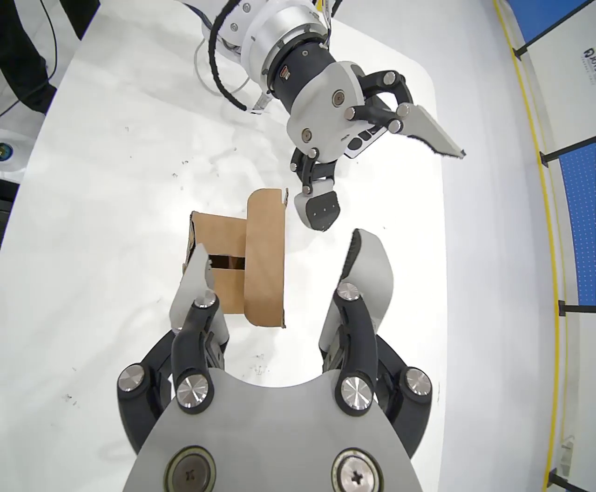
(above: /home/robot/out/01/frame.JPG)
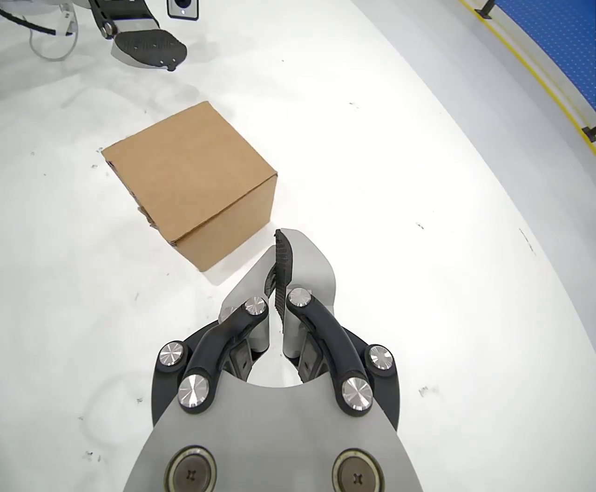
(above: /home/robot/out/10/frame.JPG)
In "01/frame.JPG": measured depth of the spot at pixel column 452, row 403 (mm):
1232
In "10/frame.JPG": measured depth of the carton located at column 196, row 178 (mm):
140
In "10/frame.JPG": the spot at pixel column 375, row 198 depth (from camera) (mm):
247
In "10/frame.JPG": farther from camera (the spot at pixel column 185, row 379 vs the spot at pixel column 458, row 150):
spot at pixel column 458, row 150
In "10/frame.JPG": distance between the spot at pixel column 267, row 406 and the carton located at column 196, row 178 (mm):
127
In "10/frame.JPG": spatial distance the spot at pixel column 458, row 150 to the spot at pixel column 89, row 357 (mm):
456
